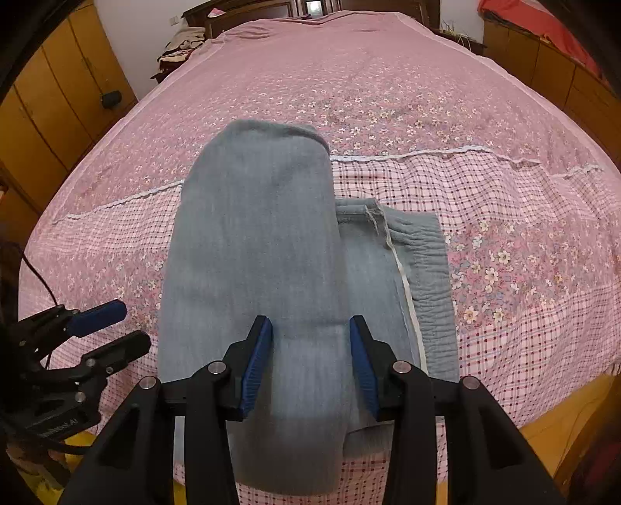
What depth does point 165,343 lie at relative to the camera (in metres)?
0.121

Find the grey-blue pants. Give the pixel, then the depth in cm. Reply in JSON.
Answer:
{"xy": [252, 241], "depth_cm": 12.5}

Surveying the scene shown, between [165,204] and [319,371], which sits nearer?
[319,371]

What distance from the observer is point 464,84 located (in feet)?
0.906

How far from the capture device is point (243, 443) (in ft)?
0.310

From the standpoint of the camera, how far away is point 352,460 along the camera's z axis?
0.324ft

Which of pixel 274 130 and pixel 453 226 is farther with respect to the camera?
pixel 453 226

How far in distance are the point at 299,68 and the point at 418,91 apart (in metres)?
0.260

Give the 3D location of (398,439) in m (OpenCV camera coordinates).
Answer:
(0.023, 0.047, 0.048)

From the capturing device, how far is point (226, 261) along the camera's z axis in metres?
0.127

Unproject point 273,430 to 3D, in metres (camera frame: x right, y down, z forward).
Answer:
(-0.019, 0.081, 0.094)

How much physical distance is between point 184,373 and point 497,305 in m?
0.199

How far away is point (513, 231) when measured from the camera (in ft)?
0.457

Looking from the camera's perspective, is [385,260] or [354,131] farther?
[354,131]

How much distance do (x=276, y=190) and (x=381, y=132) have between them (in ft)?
0.532

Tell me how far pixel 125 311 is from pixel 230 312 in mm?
109

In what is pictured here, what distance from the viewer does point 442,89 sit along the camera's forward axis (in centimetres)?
25.3

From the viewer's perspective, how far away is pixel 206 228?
5.31 inches

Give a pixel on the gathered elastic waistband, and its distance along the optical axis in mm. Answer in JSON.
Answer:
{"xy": [431, 272], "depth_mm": 128}
